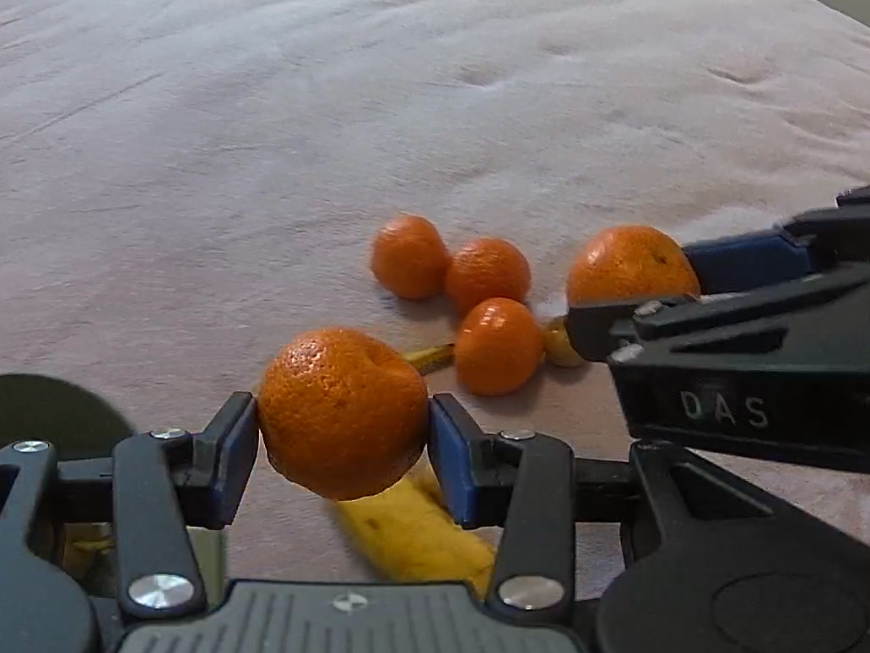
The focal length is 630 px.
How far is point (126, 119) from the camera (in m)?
0.571
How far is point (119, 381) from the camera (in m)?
0.338
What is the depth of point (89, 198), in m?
0.479
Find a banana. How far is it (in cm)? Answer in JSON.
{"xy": [403, 530], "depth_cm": 23.5}
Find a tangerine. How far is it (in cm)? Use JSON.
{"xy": [343, 405], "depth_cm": 13.7}
